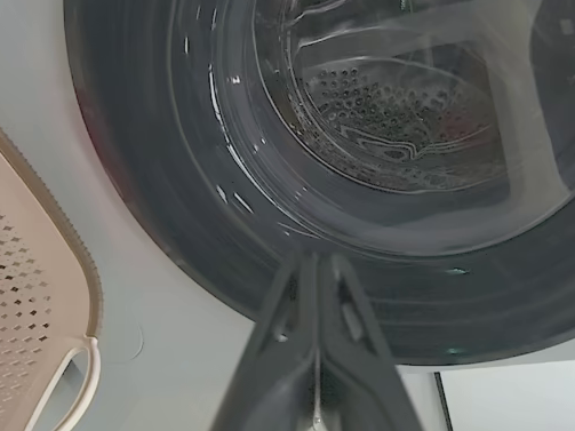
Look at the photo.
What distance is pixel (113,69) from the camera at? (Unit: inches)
14.8 inches
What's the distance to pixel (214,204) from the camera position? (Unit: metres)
0.426 metres
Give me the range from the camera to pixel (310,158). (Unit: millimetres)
468 millimetres
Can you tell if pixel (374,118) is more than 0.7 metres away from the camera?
no
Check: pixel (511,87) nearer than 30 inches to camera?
yes
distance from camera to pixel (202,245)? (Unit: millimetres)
433 millimetres
